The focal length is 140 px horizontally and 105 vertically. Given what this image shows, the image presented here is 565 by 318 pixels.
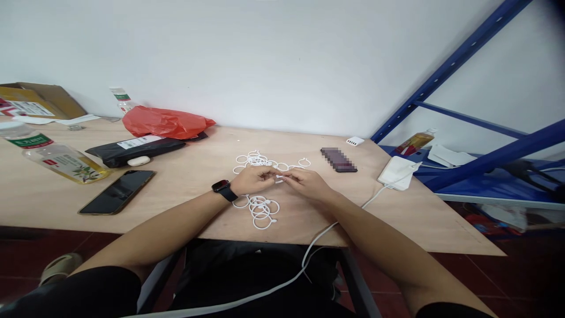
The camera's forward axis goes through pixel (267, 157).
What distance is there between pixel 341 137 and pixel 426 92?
356mm

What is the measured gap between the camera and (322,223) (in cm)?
32.4

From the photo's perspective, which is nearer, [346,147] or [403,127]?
[346,147]

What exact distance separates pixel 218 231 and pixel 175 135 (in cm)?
46.1

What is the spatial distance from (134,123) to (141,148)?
146 mm

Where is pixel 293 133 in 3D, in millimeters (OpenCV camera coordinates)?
(134, -160, 691)

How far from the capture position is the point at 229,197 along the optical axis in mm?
307

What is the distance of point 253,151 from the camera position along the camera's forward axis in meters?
0.54

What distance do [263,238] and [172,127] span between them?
0.55m

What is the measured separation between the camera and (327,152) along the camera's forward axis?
58.3cm

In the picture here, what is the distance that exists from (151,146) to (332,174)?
632mm

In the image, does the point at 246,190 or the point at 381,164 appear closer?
the point at 246,190

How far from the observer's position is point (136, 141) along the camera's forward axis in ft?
1.63

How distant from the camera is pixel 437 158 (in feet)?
2.28

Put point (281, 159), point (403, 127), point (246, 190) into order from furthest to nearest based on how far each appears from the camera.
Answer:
point (403, 127)
point (281, 159)
point (246, 190)

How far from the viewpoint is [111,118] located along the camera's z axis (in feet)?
2.28

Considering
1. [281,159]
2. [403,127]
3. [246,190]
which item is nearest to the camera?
[246,190]

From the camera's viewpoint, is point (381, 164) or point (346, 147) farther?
point (346, 147)

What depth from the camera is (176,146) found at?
1.661ft

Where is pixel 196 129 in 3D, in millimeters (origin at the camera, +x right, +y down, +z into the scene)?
(-280, -150, 542)

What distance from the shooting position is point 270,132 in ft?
2.24

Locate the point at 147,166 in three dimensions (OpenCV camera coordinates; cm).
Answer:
(-37.7, 3.8, 43.2)

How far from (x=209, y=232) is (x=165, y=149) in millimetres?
392
